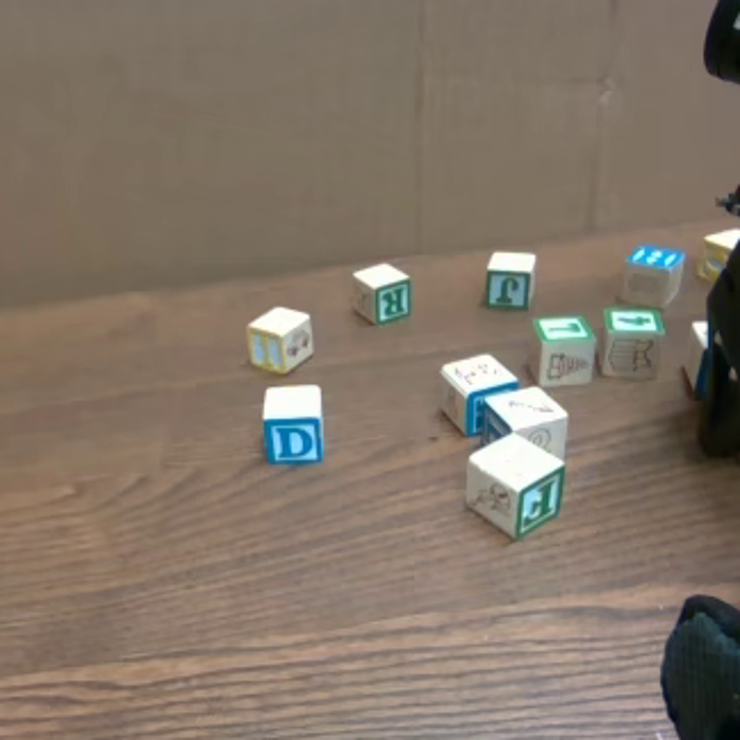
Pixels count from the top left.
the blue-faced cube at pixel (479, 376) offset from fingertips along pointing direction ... 0.283 m
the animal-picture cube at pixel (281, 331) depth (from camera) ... 0.462 m
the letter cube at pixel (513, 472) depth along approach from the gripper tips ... 0.203 m
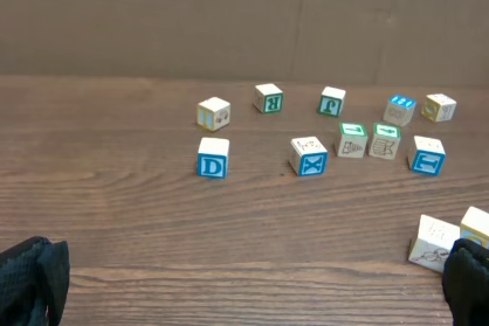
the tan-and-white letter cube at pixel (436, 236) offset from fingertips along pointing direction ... 0.160 m
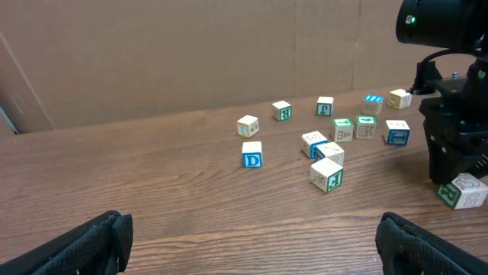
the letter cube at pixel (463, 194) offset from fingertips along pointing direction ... 0.143 m
